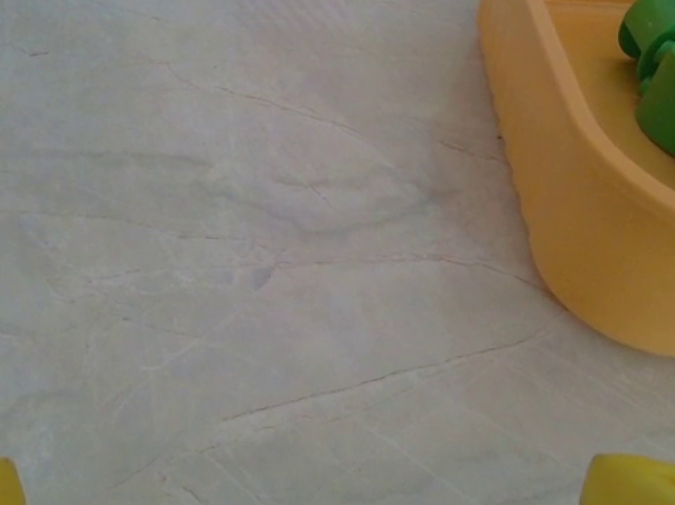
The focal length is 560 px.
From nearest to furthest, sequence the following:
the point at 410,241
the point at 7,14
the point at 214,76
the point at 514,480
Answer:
1. the point at 514,480
2. the point at 410,241
3. the point at 214,76
4. the point at 7,14

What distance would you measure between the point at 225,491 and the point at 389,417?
0.165ft

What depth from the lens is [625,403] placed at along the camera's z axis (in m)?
0.170

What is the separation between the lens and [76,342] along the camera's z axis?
6.58 inches

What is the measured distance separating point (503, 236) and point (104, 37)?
0.217 meters

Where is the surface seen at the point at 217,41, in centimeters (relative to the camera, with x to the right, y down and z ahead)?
(-6.1, -10.6, 28.2)

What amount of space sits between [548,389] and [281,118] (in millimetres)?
153

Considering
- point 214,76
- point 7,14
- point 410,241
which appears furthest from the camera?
point 7,14

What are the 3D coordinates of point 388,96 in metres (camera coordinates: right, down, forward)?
(0.023, -0.072, 0.262)

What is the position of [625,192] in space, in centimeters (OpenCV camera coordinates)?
(6.9, -1.4, 13.9)

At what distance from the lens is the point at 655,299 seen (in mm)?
155

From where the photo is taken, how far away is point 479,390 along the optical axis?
6.64 inches

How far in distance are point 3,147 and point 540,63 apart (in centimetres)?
20.4

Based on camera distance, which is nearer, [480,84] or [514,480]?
[514,480]

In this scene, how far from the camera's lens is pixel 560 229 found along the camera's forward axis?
0.173m

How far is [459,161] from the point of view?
23.5 centimetres

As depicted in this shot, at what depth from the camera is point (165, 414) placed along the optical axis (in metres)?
0.155

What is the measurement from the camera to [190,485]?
14.3cm

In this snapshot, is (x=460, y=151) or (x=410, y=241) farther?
(x=460, y=151)

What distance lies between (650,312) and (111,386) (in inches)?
6.09

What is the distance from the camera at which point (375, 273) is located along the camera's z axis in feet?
0.637

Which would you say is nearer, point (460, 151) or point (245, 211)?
point (245, 211)
